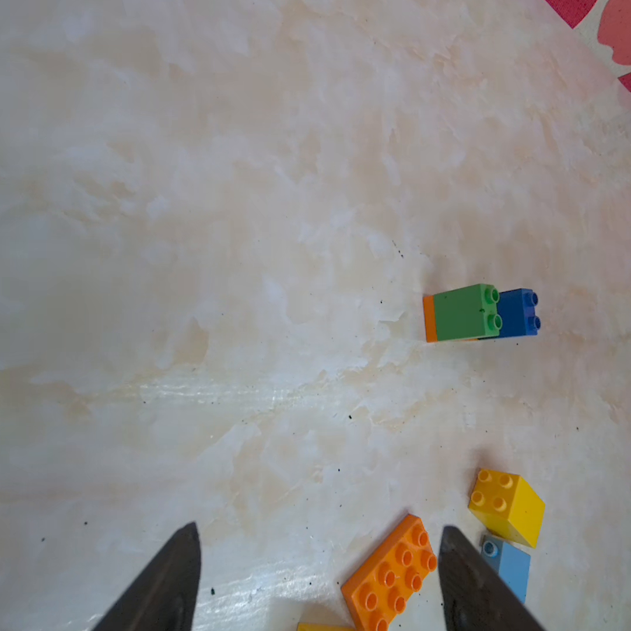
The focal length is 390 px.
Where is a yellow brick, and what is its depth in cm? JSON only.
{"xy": [508, 504], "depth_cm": 26.9}
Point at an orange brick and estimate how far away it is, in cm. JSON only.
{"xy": [387, 579], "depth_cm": 22.5}
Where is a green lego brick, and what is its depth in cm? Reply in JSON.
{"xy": [465, 307], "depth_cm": 25.8}
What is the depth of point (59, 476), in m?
0.155
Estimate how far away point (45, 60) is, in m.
0.170
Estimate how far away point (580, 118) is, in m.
0.503
